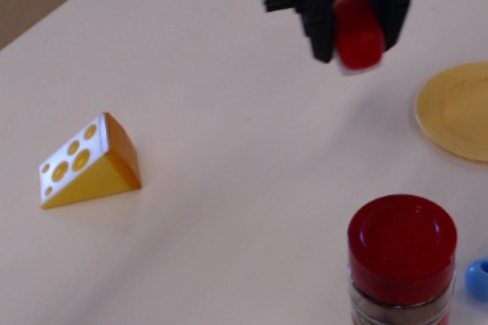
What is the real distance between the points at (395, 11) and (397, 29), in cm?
1.6
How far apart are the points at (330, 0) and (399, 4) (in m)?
0.042
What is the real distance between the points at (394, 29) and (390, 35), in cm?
0.5
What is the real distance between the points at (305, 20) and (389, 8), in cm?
4.9
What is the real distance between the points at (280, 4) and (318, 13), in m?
0.021
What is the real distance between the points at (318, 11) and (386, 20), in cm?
4.8
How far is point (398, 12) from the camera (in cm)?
45.6
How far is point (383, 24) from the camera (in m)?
0.472
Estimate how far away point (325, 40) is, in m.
0.458
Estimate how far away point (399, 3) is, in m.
0.450
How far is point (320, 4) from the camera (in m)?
0.433
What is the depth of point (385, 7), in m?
0.462
